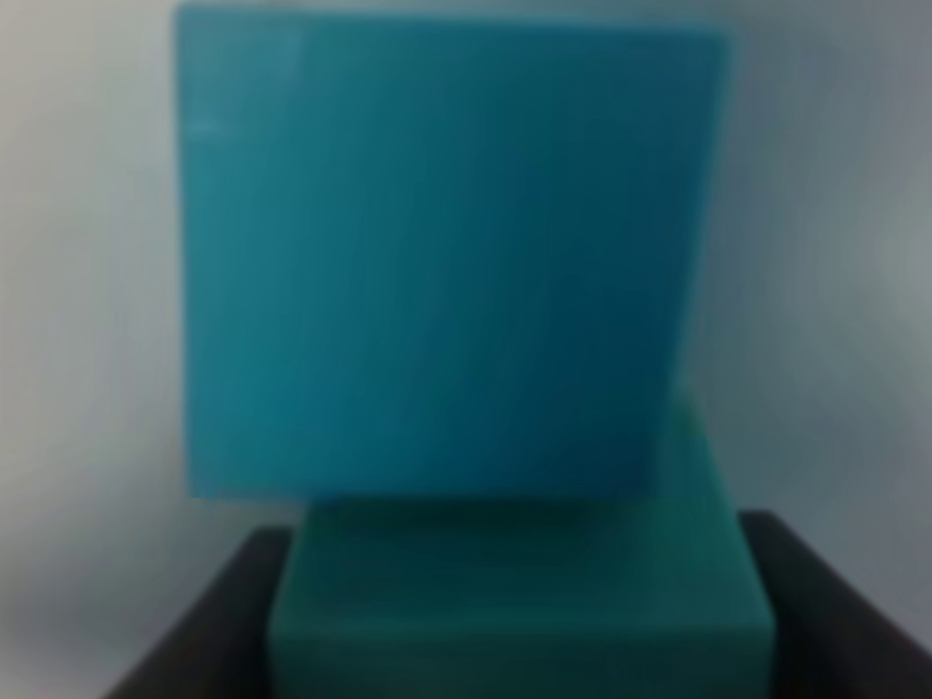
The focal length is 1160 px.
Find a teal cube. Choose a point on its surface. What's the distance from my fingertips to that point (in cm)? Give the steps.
Where the fingertips would meet: at (489, 575), depth ≈ 12.0 cm
Teal cube: at (519, 625), depth ≈ 10.6 cm
Forward = object depth - fingertip depth = 10.6 - 12.0 = -1.4 cm
Right of the fingertips ≈ 0.2 cm
Down from the fingertips ≈ 0.1 cm
Straight-line distance = √(forward² + right² + down²) = √((-1.4)² + 0.2² + 0.1²) = 1.4 cm
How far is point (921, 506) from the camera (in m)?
0.147
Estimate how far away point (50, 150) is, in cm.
12.3
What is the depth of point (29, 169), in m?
0.123
